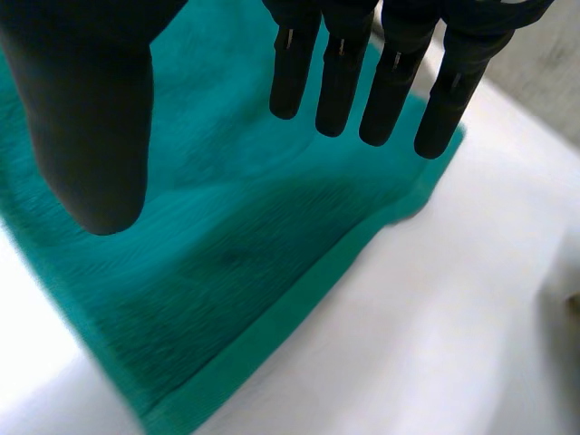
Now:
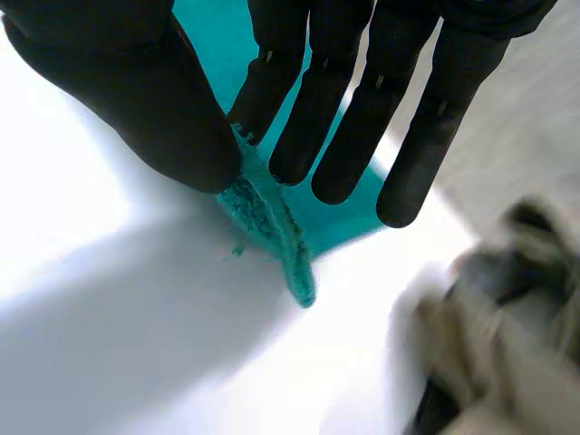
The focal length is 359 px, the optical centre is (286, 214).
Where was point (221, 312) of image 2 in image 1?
[371, 346]
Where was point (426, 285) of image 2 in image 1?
[571, 262]
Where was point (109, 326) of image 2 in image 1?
[284, 381]
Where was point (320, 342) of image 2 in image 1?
[469, 356]
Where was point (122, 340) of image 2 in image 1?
[297, 391]
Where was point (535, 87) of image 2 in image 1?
out of view
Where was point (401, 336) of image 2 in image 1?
[553, 332]
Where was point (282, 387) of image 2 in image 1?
[442, 411]
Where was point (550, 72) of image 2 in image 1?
out of view
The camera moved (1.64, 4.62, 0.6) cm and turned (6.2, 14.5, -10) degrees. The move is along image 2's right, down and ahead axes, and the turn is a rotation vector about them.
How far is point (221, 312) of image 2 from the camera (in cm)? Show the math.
Match in image 1: (371, 346)
Lens distortion: small
Without the rotation = (371, 346) rotated by (-6.2, -14.5, 10) degrees = (253, 394)
Parallax in y = 394 - 312 = 82 px
Pixels from centre = 394 - 214 = 180 px
Depth = (focal length * move down - pixels from centre * move ahead) / parallax = (359 * 4.62 - 180 * 0.6) / 82 = (1658.58 - 108) / 82 = 1550.58 / 82 = 18.9 cm
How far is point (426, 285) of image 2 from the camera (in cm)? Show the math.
Match in image 1: (571, 262)
Lens distortion: small
Without the rotation = (571, 262) rotated by (-6.2, -14.5, 10) degrees = (437, 329)
Parallax in y = 329 - 285 = 44 px
Pixels from centre = 329 - 214 = 115 px
Depth = (focal length * move down - pixels from centre * move ahead) / parallax = (359 * 4.62 - 115 * 0.6) / 44 = (1658.58 - 69) / 44 = 1589.58 / 44 = 36.1 cm
